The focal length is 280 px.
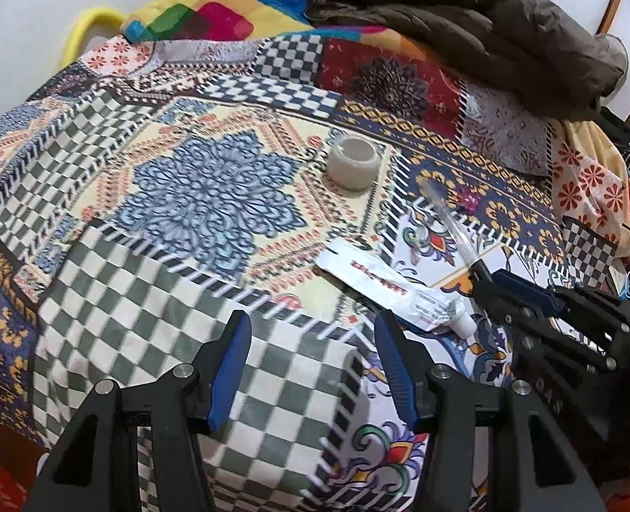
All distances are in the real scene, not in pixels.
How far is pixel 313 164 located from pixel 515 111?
1.082ft

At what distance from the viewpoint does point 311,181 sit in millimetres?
195

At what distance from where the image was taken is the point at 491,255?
0.188 meters

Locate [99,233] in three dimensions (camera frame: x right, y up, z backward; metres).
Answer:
(-0.144, 0.014, -0.148)

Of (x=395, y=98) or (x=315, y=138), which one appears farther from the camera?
(x=395, y=98)

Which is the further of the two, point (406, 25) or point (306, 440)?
point (406, 25)

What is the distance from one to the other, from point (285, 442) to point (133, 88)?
38.4cm

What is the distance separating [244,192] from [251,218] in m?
0.023

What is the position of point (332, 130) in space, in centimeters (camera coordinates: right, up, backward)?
(1.6, 11.1, -23.1)

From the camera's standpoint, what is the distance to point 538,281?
0.604 ft

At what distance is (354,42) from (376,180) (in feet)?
0.804

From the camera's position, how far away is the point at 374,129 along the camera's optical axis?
0.243 metres

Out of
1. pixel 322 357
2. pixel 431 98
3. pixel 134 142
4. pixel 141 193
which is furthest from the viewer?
pixel 431 98

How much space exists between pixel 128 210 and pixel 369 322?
17.2 centimetres

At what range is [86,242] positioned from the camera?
143 millimetres

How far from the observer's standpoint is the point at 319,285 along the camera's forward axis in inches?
6.19

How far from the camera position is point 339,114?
0.247 meters

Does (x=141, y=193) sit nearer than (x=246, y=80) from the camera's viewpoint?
Yes

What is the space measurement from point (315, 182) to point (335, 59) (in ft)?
0.814

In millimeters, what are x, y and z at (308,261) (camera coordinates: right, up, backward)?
(-4, -3, -164)

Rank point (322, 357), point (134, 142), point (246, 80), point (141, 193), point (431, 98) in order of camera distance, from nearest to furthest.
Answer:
point (322, 357)
point (141, 193)
point (134, 142)
point (246, 80)
point (431, 98)

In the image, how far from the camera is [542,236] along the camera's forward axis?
0.703 ft

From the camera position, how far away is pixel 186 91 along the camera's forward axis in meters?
0.252
